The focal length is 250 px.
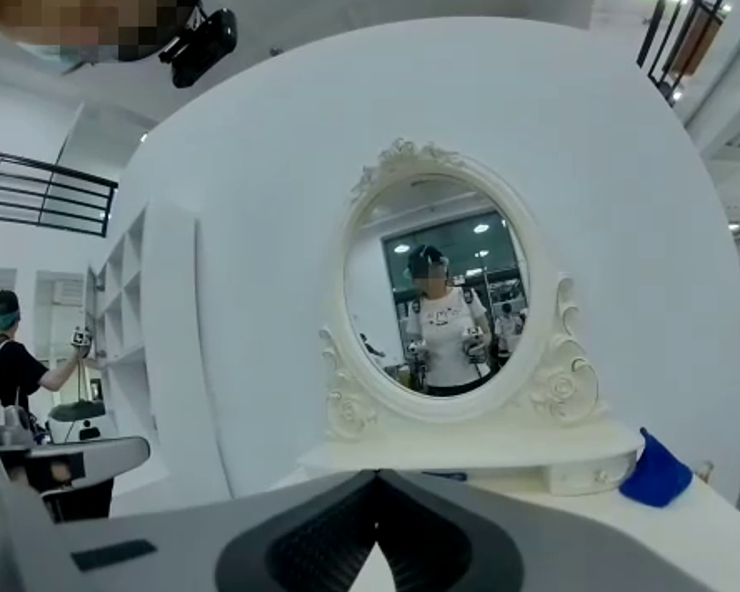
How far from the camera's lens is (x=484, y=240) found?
0.573 metres

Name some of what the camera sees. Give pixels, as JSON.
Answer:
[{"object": "mirror", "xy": [447, 321]}]

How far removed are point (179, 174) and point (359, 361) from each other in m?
1.652

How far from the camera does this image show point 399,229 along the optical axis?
663mm

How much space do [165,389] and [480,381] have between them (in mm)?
1088

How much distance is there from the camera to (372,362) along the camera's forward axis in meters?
0.622

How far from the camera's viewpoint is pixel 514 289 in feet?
1.739

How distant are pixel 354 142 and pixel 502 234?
522mm

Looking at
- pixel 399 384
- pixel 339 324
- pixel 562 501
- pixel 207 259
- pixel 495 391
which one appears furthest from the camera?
pixel 207 259

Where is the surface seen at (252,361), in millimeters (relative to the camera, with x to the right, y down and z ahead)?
(-417, 218, 821)

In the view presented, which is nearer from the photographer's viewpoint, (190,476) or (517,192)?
(517,192)

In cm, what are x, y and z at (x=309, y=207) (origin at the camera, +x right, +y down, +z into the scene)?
(-19.0, -28.2, 78.8)

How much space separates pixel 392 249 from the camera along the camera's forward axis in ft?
2.180

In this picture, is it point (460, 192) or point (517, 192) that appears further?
point (460, 192)

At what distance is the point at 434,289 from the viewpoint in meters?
0.609

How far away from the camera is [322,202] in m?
0.767

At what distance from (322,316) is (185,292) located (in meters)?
0.726

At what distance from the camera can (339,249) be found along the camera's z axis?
694 mm
